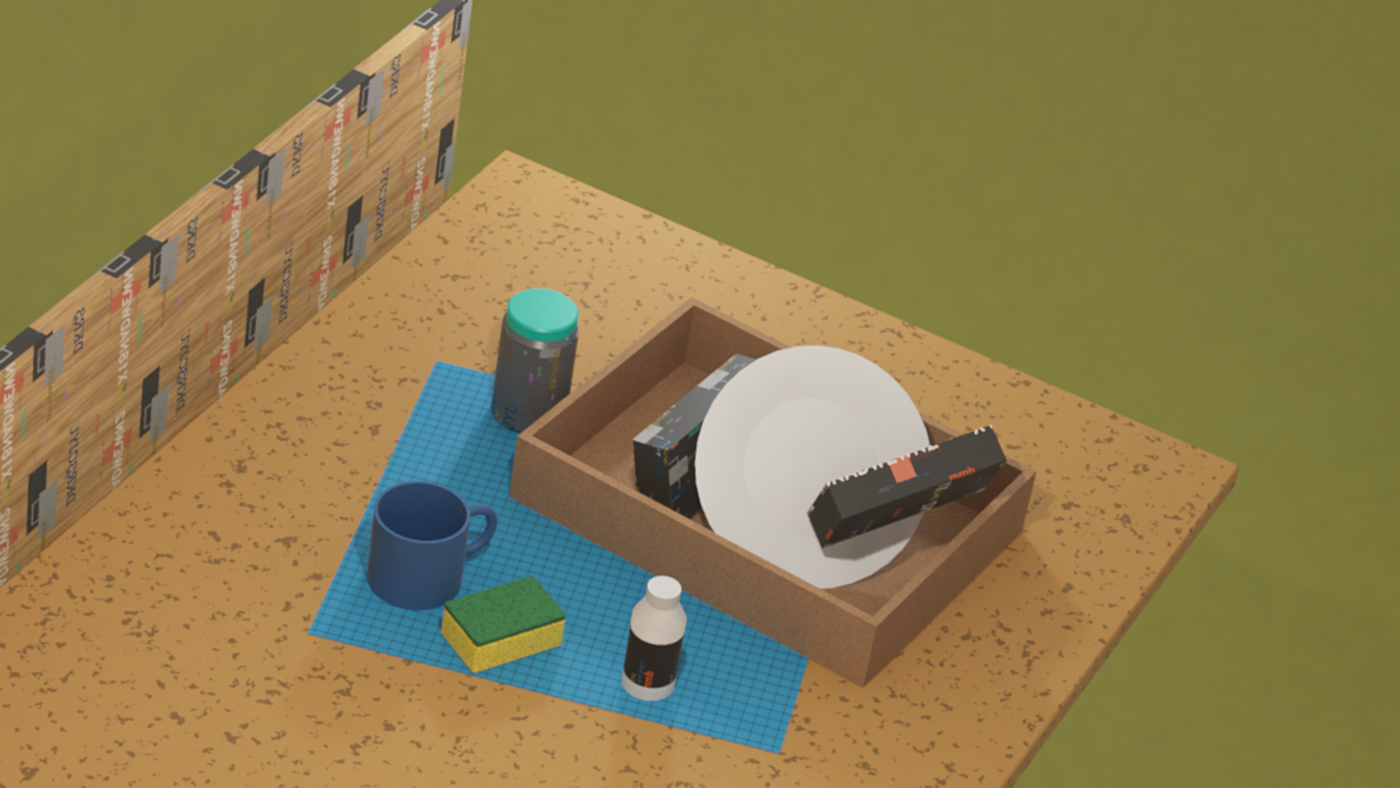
| the jar at (534, 356) z-depth | 3.73 meters |
| the sponge at (503, 623) to the box at (906, 486) dist | 0.39 meters |
| camera range to the sponge at (503, 623) | 3.51 meters |
| distance from camera to the box at (906, 486) | 3.59 meters |
| viewer distance to the plate at (800, 449) | 3.68 meters |
| point (934, 545) depth (from camera) | 3.74 meters |
| lens-to-point (553, 495) distance | 3.68 meters |
